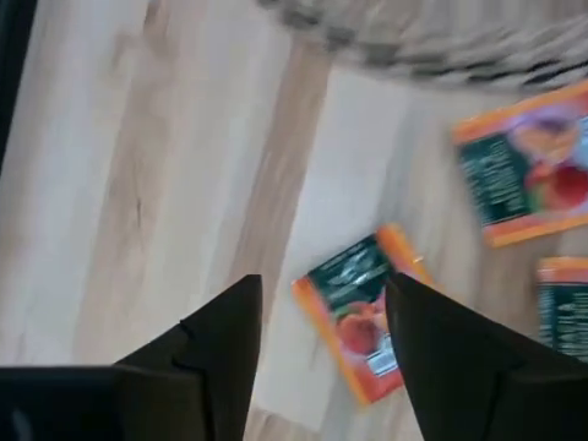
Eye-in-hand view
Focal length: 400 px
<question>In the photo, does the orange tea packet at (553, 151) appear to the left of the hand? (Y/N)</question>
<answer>N</answer>
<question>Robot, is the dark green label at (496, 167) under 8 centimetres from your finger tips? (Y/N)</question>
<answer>N</answer>
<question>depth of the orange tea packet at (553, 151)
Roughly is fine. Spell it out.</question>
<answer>Nineteen centimetres</answer>
